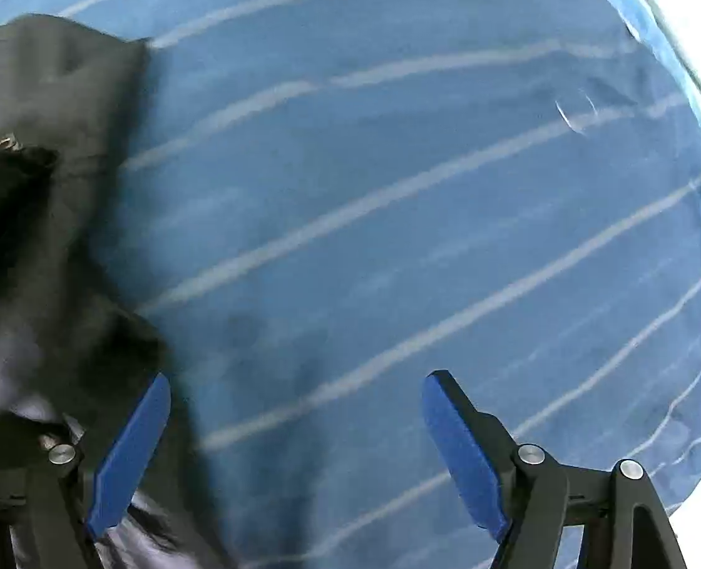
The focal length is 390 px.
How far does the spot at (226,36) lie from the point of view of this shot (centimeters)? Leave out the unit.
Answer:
16.2
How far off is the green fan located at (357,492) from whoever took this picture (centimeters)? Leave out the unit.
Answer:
Not in the image.
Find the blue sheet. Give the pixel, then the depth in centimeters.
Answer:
(392,161), 17.6 cm
